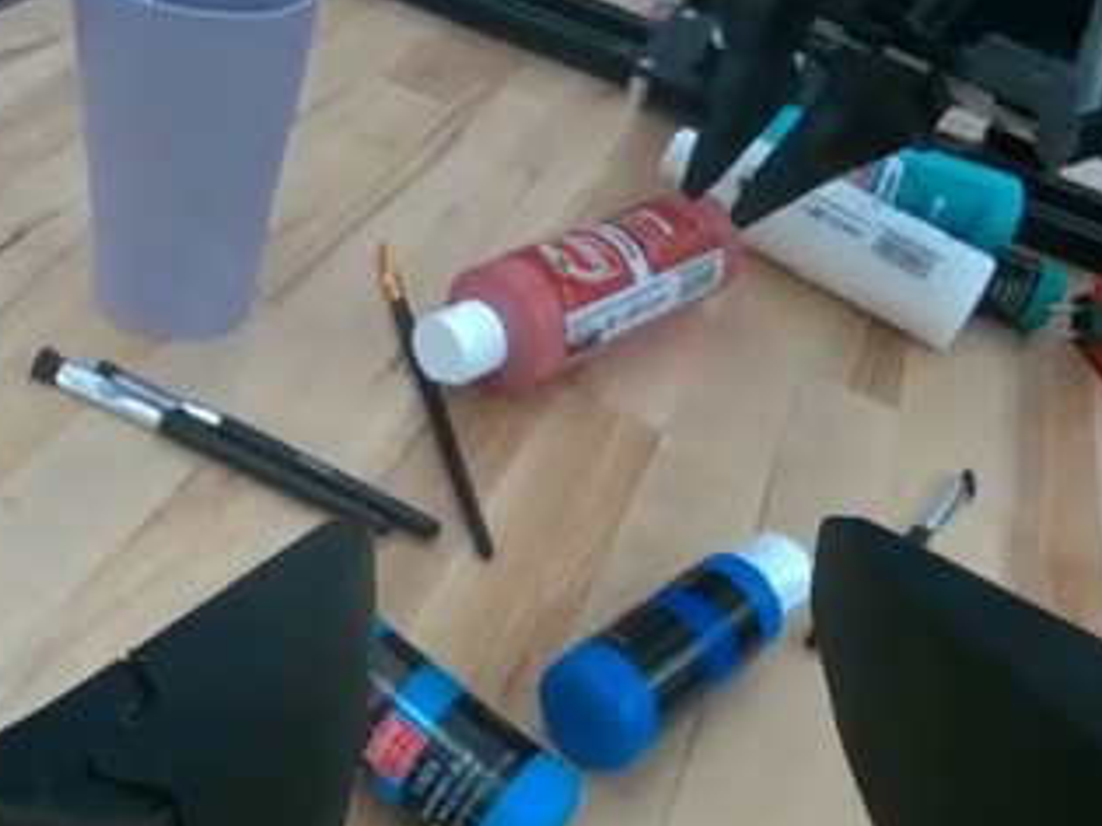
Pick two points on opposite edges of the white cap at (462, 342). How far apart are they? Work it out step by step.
Real size ≈ 3.2 cm
Edges: (422, 362), (503, 322)
Size in the image = √((503 - 422)² + (362 - 322)²) = 90 px
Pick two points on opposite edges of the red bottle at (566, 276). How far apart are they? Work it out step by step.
Real size ≈ 4.5 cm
Edges: (547, 238), (601, 345)
Size in the image = √((601 - 547)² + (345 - 238)²) = 120 px
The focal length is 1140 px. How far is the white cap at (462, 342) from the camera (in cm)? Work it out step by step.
Distance from the camera = focal length · real size / size in the image = 1140 · 3.2 / 90 = 40.5 cm
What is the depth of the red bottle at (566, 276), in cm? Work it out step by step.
Distance from the camera = focal length · real size / size in the image = 1140 · 4.5 / 120 = 42.8 cm
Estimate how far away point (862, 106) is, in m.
0.409
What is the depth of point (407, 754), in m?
0.274
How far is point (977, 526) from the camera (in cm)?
43.9
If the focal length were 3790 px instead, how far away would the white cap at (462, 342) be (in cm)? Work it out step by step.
Distance from the camera = focal length · real size / size in the image = 3790 · 3.2 / 90 = 134.8 cm
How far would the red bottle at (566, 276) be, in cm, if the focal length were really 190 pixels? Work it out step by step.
Distance from the camera = focal length · real size / size in the image = 190 · 4.5 / 120 = 7.1 cm
